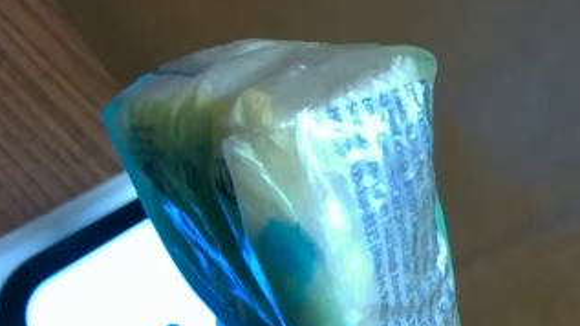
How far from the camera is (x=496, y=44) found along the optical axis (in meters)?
0.190

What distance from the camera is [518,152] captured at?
197 mm

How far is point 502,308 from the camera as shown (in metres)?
0.220

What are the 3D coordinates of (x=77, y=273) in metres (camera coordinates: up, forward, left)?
(-0.026, 0.148, 0.048)

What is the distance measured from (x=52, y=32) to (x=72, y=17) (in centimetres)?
1.5

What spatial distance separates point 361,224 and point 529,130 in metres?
0.141

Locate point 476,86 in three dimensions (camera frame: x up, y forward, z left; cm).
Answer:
(2.6, 19.9, -6.5)

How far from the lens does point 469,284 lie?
0.226m

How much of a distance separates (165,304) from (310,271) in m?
0.093

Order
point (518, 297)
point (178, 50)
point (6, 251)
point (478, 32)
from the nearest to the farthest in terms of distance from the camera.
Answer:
point (6, 251), point (478, 32), point (518, 297), point (178, 50)

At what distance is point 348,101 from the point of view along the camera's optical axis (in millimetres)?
73

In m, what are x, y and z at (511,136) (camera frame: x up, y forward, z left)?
(0.009, 0.197, -0.077)

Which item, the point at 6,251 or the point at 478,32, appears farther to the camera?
the point at 478,32

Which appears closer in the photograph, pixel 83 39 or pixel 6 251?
pixel 6 251

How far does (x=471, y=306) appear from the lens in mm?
229

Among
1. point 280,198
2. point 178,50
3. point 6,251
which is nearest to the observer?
point 280,198

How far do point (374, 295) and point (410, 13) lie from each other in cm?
15.0

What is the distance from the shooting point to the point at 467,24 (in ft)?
0.635

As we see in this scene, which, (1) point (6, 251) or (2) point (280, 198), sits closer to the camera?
(2) point (280, 198)

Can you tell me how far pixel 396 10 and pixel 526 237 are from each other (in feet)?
0.309

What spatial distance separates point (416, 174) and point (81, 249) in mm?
97

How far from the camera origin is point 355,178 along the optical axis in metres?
0.073

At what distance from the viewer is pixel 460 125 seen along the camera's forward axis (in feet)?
0.678
